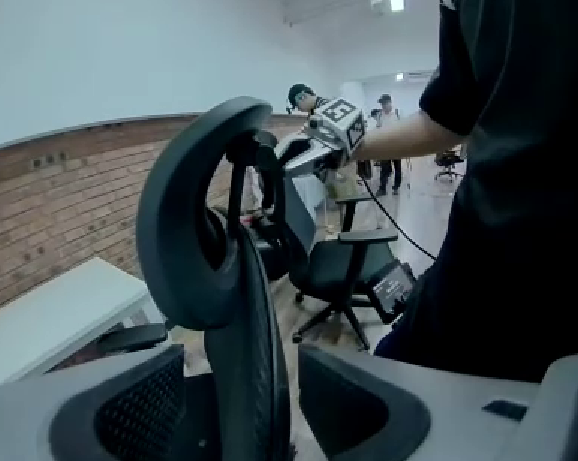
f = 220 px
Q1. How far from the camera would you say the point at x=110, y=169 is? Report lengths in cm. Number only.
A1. 100.7

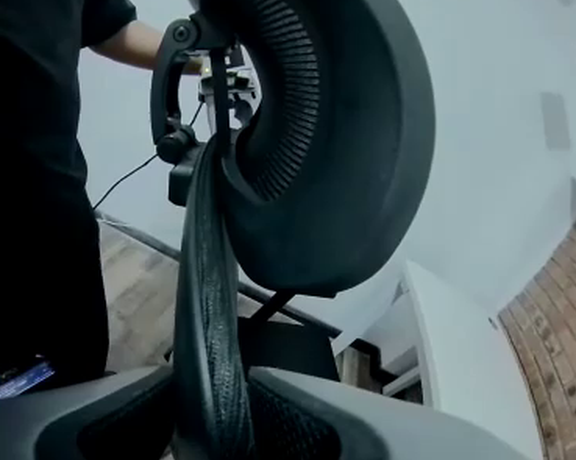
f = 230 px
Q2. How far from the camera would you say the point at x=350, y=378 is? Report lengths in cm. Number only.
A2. 128.4

